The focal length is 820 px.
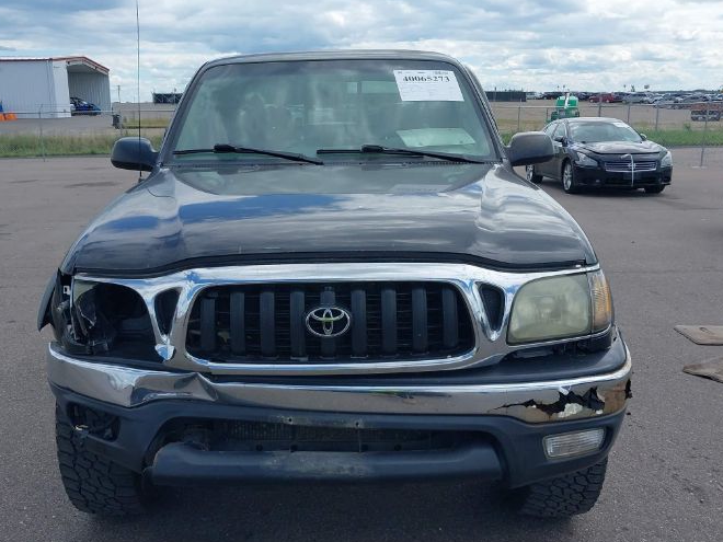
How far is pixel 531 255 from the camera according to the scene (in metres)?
2.67

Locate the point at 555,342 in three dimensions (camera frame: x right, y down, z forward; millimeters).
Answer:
(624, 229, 2667)

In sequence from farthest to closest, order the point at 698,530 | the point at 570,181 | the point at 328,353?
the point at 570,181 → the point at 698,530 → the point at 328,353

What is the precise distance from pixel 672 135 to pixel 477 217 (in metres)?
31.4

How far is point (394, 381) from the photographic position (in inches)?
99.6

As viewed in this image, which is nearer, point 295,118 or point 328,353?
point 328,353

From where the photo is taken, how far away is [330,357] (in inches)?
100.0

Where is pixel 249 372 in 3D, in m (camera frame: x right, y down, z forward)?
(-0.35, 0.31, 2.50)

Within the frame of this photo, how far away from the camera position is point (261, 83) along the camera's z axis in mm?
4329

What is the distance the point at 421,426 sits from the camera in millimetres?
2493

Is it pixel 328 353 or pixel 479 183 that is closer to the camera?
pixel 328 353

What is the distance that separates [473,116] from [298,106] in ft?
2.97

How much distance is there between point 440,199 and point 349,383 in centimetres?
92

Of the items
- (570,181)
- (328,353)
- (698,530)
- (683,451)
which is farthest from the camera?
(570,181)

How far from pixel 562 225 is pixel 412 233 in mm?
607

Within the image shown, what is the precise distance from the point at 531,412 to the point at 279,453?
0.79m

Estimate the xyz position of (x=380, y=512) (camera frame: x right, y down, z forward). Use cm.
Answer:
(8, 97, 328)

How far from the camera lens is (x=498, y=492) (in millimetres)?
3393

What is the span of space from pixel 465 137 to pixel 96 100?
7330cm

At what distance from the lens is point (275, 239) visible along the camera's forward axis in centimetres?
262

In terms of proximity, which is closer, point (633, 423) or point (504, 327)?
point (504, 327)

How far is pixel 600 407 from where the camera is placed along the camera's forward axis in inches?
103

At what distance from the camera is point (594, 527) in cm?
320
